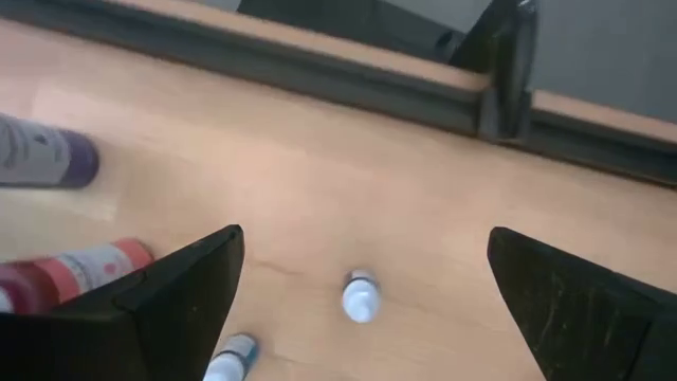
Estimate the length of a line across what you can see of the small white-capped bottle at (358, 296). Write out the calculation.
Real span ~ 1.6 cm
Edges: (343, 296), (380, 296)
Apparent span = 380 - 343 = 37 px
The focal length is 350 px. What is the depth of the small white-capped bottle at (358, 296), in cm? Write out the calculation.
Distance from the camera = focal length * real span / apparent span = 350 * 1.6 / 37 = 15.1 cm
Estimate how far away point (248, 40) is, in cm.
18.3
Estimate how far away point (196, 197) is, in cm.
20.0
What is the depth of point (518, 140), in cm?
18.0
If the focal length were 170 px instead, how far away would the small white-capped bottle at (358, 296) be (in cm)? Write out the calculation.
Distance from the camera = focal length * real span / apparent span = 170 * 1.6 / 37 = 7.4 cm
